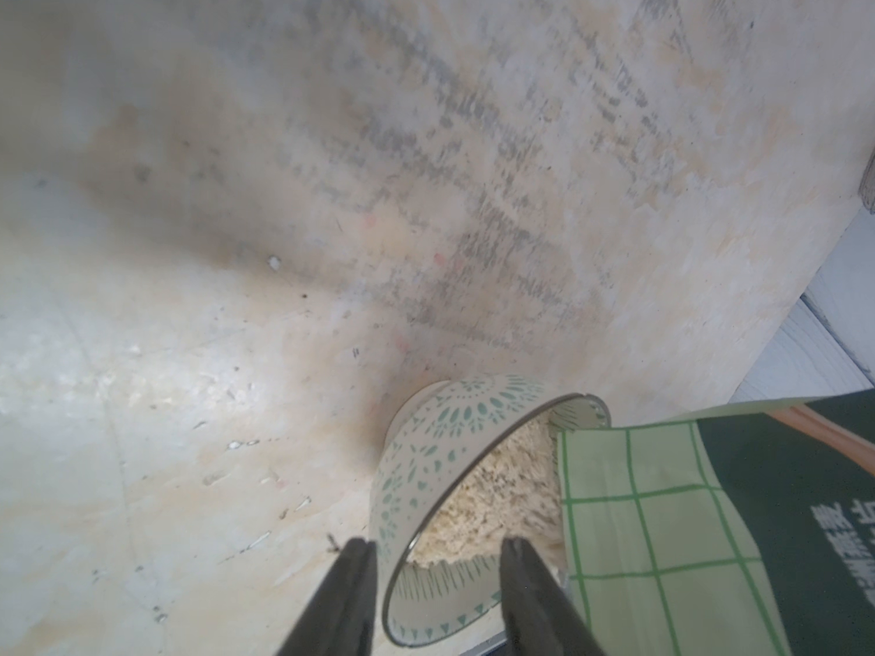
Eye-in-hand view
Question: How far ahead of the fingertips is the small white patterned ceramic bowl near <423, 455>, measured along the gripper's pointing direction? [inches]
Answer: 1.5 in in the pointing direction.

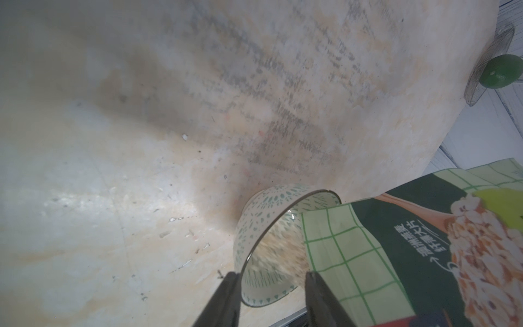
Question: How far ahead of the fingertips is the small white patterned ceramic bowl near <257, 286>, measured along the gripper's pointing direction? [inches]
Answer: 1.8 in in the pointing direction.

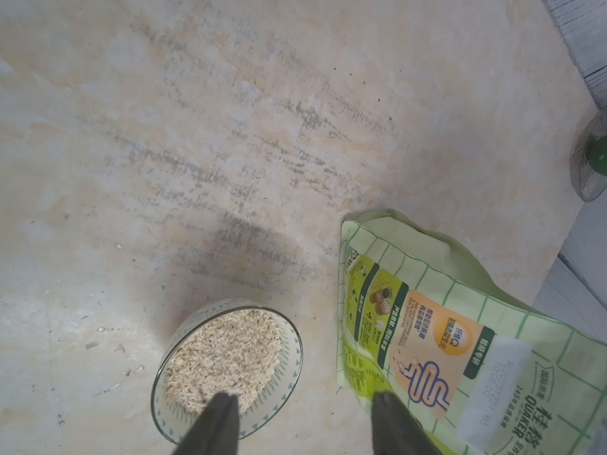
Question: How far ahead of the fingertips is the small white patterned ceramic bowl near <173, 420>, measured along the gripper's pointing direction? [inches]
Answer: 3.3 in in the pointing direction.

